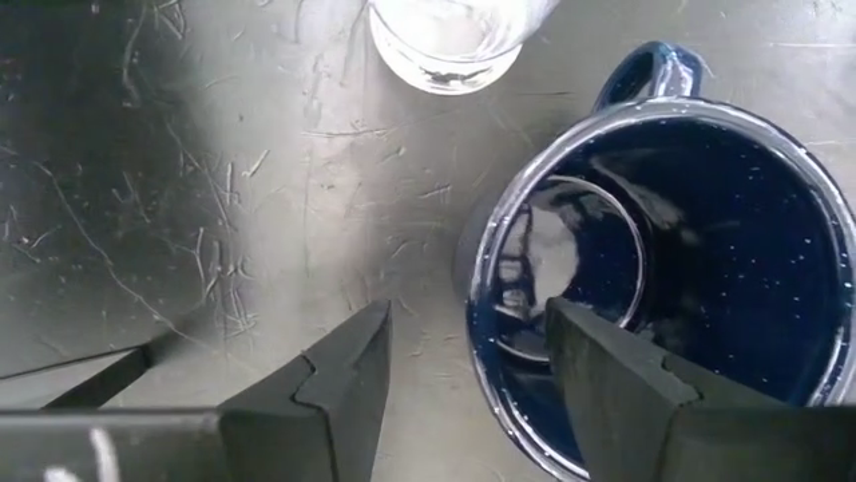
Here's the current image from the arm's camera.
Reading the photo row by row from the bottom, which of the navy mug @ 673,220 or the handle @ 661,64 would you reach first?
the navy mug
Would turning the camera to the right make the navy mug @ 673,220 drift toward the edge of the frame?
no
